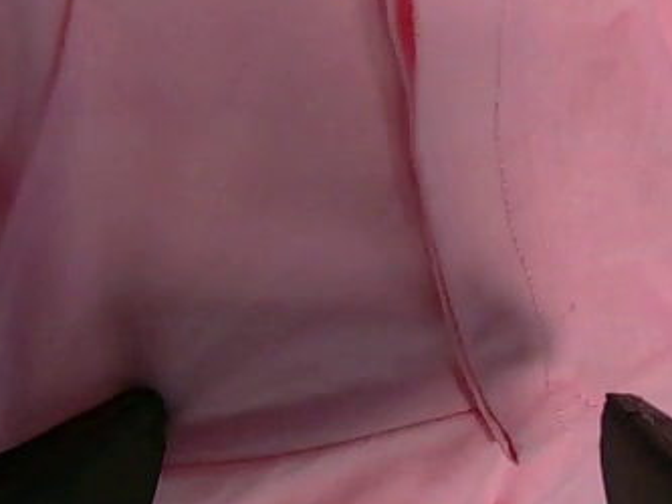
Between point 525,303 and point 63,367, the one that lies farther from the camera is point 525,303.
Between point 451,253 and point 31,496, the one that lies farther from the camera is point 451,253.
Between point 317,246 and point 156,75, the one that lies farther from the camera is point 317,246.
